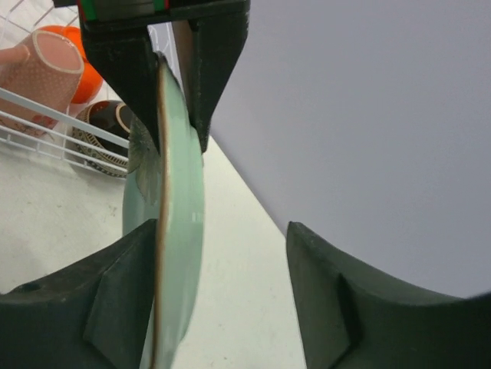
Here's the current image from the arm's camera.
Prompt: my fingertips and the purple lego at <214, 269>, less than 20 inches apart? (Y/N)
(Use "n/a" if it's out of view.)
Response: n/a

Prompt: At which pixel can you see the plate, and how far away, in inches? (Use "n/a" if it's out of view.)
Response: <175, 192>, 4.5 inches

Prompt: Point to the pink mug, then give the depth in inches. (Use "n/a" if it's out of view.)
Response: <34, 73>, 12.5 inches

